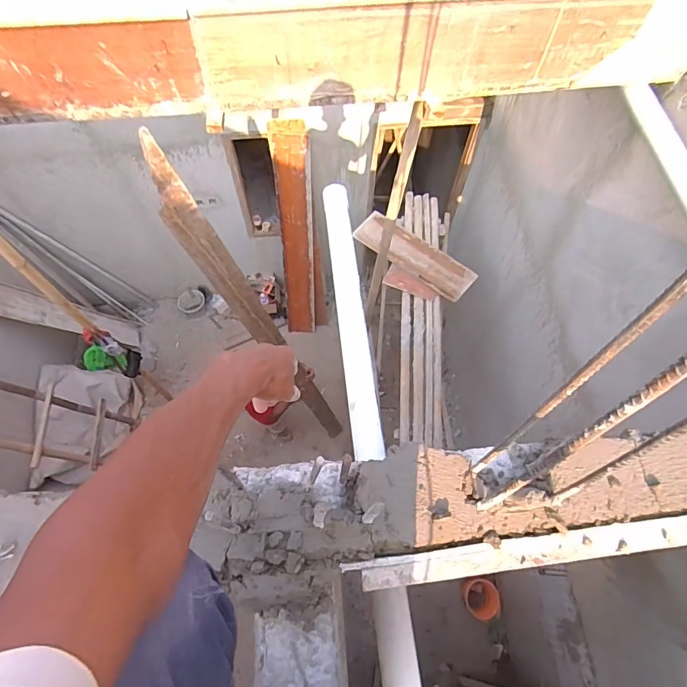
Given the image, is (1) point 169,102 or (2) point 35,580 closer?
(2) point 35,580

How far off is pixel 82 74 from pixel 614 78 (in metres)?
1.814

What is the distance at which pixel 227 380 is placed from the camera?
16.08 inches

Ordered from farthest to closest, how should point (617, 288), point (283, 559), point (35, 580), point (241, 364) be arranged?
point (617, 288)
point (283, 559)
point (241, 364)
point (35, 580)

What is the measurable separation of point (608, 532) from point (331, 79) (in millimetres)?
1475

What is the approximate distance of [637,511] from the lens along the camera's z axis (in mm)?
637

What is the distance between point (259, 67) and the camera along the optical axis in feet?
4.546

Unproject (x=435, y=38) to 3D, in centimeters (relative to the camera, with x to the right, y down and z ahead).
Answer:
(28.8, -95.7, 135.6)

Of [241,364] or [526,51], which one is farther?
[526,51]

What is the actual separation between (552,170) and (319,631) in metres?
2.559

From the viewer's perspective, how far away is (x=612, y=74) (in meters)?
1.562

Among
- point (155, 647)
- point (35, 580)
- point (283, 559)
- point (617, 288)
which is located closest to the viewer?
point (35, 580)

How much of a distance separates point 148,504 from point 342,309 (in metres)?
0.968

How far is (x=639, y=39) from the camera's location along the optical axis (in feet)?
4.777

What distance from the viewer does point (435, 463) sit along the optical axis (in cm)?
67.8

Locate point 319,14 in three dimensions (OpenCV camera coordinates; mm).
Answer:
(-68, -943, 1241)

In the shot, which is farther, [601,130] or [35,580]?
[601,130]

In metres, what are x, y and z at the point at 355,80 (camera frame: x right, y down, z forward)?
(0.040, -0.889, 1.464)

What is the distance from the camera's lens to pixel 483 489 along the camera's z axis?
0.653 meters

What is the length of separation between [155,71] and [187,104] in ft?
0.440

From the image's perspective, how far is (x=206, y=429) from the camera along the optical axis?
33.9 cm

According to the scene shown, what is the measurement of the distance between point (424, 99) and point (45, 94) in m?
1.243

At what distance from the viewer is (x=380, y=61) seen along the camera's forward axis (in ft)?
4.644
